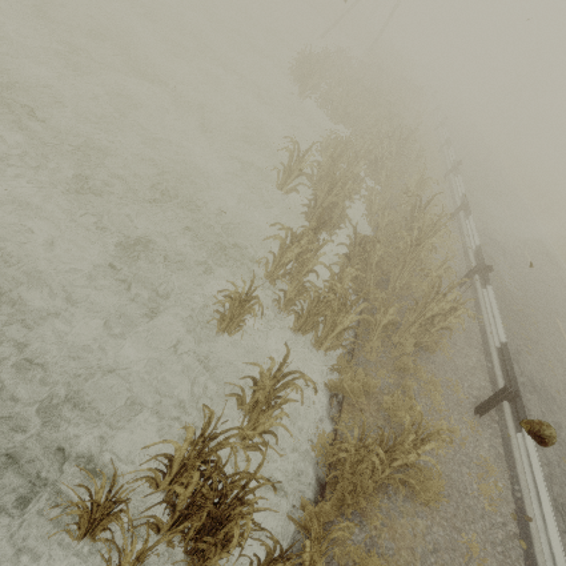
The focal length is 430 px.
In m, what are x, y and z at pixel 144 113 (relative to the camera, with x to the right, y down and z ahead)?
(-3.56, -4.46, 11.73)

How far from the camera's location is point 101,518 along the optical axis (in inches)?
163

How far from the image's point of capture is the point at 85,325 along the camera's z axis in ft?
20.9

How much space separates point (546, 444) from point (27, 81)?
12.0 metres

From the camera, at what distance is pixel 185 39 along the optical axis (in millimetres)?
17494

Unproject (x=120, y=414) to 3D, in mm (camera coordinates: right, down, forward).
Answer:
(-2035, 1687, 5681)

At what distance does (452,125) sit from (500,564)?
34.5 meters

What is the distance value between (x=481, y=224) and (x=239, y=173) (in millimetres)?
11459

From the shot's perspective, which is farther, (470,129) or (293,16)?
(470,129)

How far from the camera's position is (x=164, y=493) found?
5.07 m

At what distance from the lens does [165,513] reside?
5087mm

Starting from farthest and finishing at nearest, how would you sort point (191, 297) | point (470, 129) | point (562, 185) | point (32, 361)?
point (562, 185) → point (470, 129) → point (191, 297) → point (32, 361)

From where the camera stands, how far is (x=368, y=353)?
8.31m

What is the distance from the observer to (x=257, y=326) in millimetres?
8032

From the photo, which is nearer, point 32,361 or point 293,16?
point 32,361

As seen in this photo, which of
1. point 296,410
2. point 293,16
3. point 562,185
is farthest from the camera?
point 562,185

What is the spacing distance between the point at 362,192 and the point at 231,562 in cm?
1291

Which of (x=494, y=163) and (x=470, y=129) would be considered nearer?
(x=494, y=163)

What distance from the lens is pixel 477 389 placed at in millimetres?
9039

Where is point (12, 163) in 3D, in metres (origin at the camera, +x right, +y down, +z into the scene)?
(-4.66, -2.10, 8.03)

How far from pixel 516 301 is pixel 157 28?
16343 mm

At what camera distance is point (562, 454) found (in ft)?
27.7
